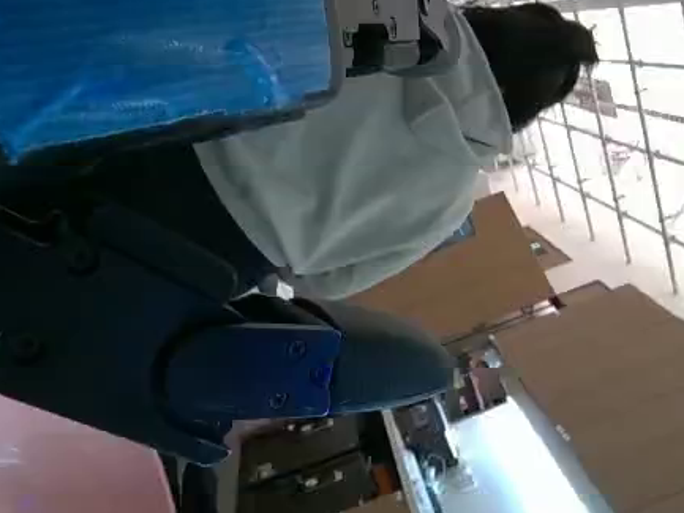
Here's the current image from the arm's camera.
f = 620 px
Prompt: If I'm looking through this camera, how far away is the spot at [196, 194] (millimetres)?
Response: About 827 millimetres.

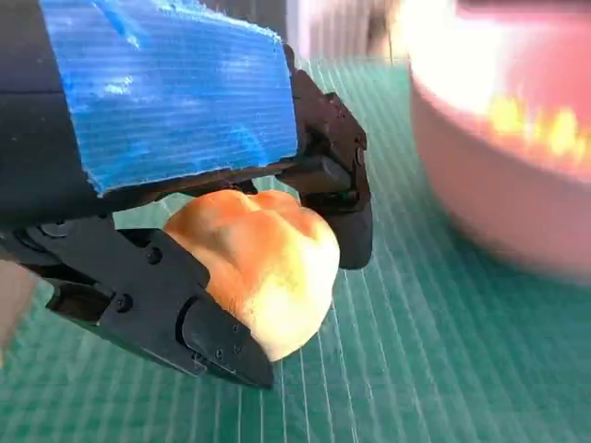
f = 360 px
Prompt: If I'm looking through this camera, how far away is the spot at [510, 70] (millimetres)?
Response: About 269 millimetres.

